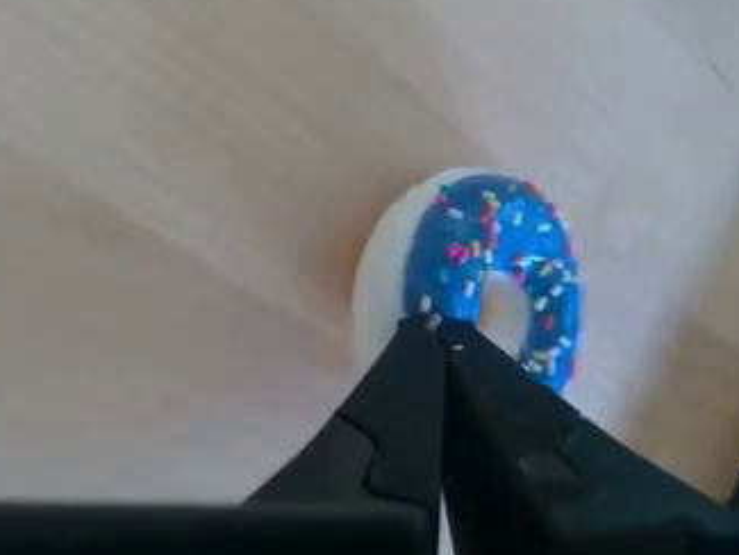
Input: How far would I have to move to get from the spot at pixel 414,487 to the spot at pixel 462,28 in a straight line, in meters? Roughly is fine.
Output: Approx. 0.10 m
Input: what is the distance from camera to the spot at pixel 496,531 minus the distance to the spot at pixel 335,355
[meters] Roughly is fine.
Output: Approx. -0.06 m
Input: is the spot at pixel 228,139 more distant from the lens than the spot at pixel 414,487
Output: Yes
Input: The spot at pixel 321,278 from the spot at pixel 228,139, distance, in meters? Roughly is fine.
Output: Approx. 0.03 m
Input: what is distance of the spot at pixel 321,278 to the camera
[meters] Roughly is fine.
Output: Approx. 0.14 m
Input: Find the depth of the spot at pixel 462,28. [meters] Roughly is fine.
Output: Approx. 0.14 m
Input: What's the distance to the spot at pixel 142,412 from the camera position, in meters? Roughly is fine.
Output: Approx. 0.13 m
